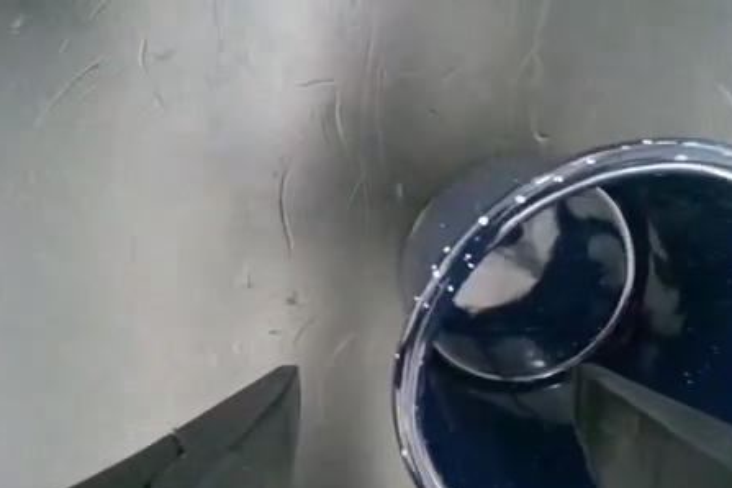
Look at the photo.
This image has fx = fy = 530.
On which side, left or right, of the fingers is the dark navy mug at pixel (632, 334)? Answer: right
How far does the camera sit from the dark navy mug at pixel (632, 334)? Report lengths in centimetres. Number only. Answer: 18.8
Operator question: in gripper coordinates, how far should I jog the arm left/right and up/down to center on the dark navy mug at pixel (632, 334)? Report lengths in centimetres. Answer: right: 7.6, then down: 2.1
